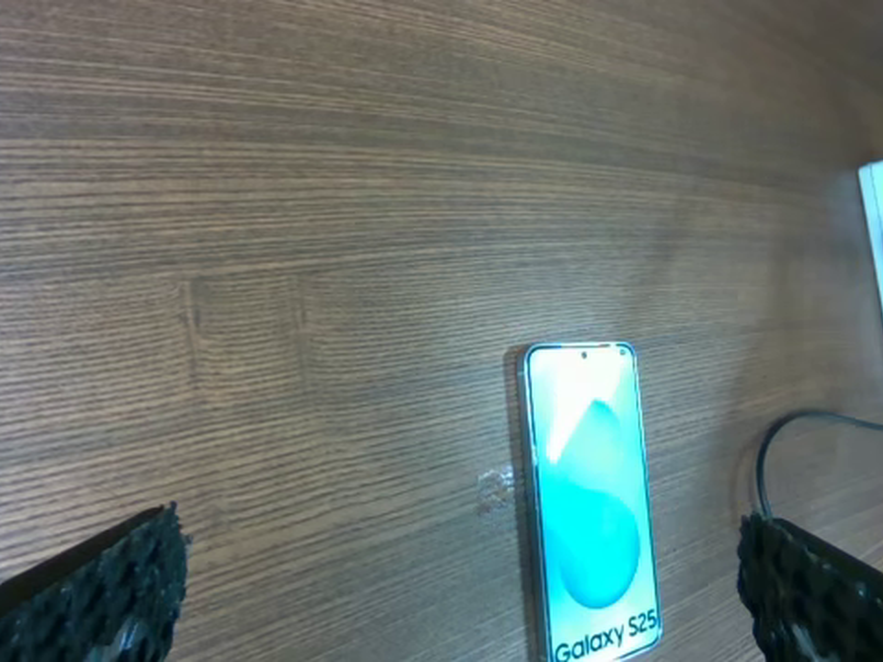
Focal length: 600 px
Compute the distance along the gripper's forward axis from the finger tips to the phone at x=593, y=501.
Close to 13.9 cm.
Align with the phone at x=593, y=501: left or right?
Pretty sure it's right.
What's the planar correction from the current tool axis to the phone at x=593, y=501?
The gripper should go 5.5 cm right and 11.6 cm down.
